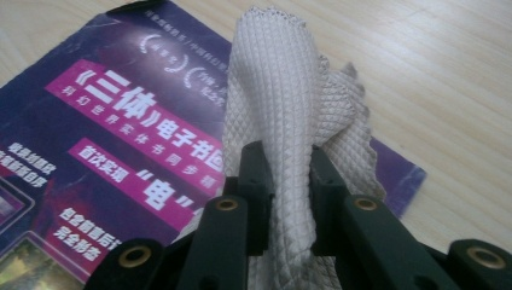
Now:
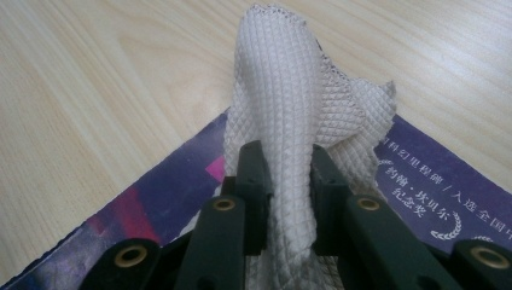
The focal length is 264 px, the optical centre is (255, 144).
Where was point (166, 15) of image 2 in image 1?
out of view
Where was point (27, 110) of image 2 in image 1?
out of view
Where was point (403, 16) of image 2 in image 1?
out of view
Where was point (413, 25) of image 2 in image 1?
out of view
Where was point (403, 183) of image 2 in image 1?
[211, 83]
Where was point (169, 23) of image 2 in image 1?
out of view
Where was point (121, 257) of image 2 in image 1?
on the gripper
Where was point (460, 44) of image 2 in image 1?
out of view
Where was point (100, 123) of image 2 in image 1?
out of view
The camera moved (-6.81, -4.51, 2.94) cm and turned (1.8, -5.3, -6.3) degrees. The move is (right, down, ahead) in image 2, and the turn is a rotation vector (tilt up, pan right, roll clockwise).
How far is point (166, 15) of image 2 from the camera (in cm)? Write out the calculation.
Match in image 1: out of view, so can't triangulate
Depth ≈ 17.7 cm
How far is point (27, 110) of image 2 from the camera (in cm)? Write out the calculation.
Match in image 1: out of view, so can't triangulate
Depth ≈ 14.8 cm
